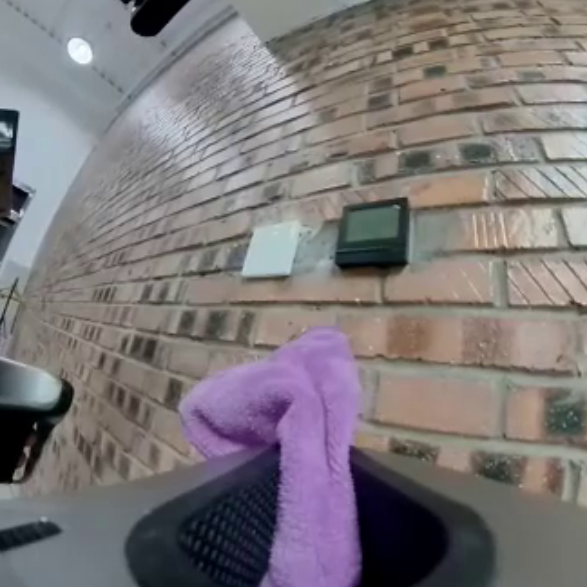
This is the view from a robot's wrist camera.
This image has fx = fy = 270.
1. Tell me if the control panel at (375, 232) is wider than 5 cm.
1) Yes
2) No
1
2. What's the distance from my viewpoint to the cloth at (303, 475)?
1) 27.4 cm
2) 13.4 cm
3) 19.1 cm
4) 9.3 cm
4
